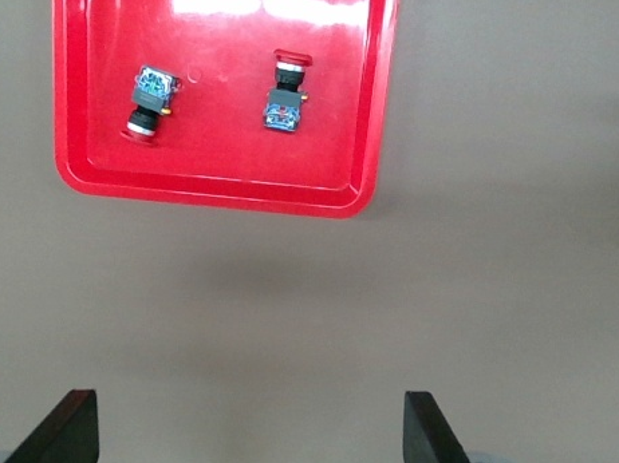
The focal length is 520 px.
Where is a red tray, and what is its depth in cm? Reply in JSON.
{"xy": [198, 6], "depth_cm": 52.4}
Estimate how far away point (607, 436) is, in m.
0.622
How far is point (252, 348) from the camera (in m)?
0.612
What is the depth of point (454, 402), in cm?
61.9
